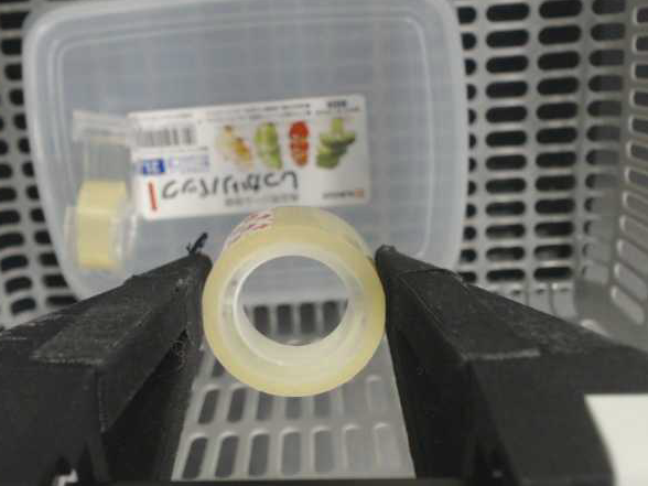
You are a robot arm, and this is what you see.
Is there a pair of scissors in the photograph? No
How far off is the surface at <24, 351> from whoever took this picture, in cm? Approx. 10.4 cm.
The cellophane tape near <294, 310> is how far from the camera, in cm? Approx. 38.2 cm.
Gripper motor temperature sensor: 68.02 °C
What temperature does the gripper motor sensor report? 68.02 °C
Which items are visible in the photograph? Gripper, tape roll, labelled plastic container, small clear-and-yellow object, grey basket
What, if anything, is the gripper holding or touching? A roll of clear tape
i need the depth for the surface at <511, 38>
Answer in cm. Approx. 40.4 cm.
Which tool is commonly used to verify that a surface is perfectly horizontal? A spirit level
